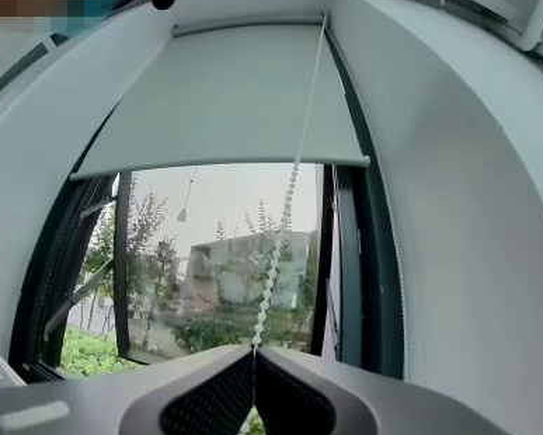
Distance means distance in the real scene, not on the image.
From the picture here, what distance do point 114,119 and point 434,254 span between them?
32.19 inches

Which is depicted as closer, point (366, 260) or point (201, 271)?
point (366, 260)

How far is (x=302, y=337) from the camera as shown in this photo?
0.518 metres

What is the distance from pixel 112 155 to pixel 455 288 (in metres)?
0.693

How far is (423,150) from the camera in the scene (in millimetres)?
249

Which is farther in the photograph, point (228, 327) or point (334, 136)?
point (228, 327)

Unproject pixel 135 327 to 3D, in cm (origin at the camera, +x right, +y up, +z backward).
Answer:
(-45.3, -35.7, -56.4)

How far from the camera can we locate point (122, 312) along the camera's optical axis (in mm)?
566

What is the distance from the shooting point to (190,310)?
1.885 ft

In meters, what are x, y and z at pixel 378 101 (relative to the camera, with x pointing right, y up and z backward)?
(0.216, 0.239, -0.391)

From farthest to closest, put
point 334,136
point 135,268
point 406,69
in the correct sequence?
point 135,268, point 334,136, point 406,69

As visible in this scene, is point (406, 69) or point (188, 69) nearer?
point (406, 69)

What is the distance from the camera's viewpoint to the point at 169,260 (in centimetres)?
59.7

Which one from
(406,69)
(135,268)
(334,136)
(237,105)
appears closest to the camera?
(406,69)

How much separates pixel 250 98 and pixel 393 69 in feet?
1.100

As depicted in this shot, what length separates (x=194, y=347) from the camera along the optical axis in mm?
556

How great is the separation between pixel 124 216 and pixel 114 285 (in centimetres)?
23.3

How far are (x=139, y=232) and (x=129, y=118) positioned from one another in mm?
349

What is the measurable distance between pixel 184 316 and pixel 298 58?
0.903 m

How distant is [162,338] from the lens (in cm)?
56.0

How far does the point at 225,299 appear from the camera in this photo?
0.579 meters

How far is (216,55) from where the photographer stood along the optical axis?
2.215 ft

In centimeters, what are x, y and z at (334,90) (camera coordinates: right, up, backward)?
(16.9, 34.1, -52.7)
